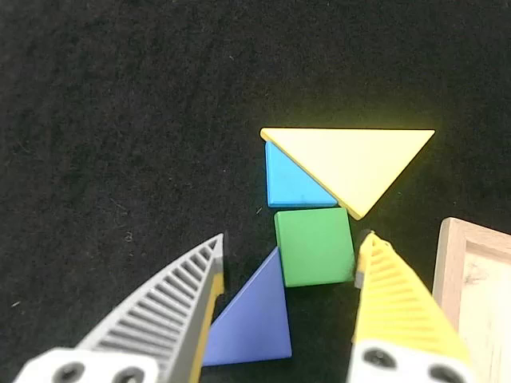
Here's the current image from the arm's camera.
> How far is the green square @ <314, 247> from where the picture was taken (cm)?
17.1 cm.
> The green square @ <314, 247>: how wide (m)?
0.036 m.
